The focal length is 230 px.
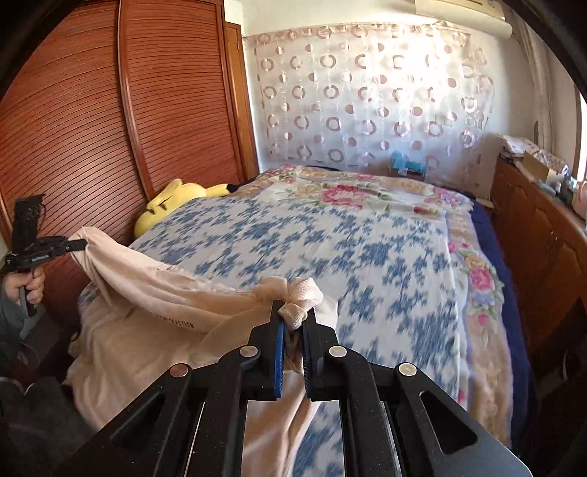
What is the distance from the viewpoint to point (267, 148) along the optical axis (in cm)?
225.8

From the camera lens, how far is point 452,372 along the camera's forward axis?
184mm

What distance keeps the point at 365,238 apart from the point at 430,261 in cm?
12.2

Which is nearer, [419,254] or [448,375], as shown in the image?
[448,375]

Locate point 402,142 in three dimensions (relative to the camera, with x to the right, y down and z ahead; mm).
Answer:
(955, -970, 1659)

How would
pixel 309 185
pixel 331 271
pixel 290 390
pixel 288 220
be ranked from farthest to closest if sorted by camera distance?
pixel 309 185 → pixel 288 220 → pixel 331 271 → pixel 290 390

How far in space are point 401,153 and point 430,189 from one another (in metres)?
0.74

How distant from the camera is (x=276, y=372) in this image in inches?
2.70

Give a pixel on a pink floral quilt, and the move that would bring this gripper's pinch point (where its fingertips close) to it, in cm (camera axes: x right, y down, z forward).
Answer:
(352,187), offset (34.5, -41.7, 111.4)

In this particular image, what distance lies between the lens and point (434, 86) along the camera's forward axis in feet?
3.96

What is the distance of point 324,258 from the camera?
36.0 cm

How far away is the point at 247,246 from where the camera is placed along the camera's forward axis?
411 mm

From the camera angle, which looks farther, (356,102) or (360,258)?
(356,102)

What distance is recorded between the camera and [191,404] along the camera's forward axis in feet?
0.19

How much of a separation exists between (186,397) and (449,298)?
327mm

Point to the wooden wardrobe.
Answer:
(110, 128)

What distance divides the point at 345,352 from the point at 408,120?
6.866 ft

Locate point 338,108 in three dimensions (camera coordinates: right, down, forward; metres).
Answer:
(0.410, -1.292, 1.710)

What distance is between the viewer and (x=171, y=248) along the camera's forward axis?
1.406ft
